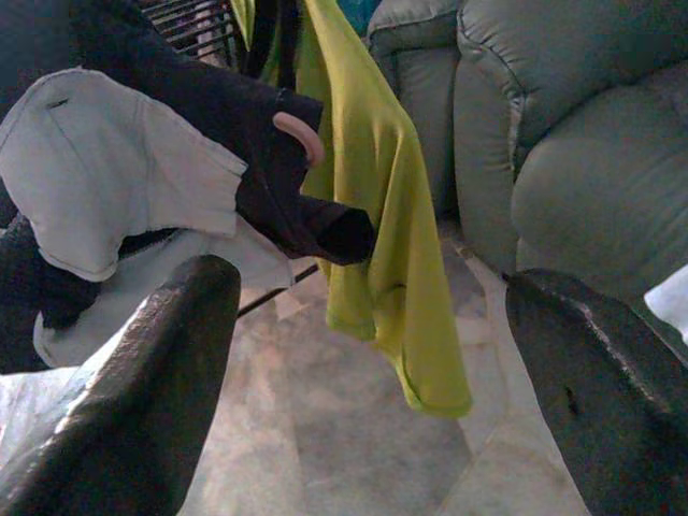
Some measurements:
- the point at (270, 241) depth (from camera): 0.329 metres
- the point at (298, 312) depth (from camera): 1.035 metres
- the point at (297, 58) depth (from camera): 0.352 metres
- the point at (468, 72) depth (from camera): 0.740 metres
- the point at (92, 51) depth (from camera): 0.256 metres
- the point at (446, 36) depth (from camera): 0.755 metres
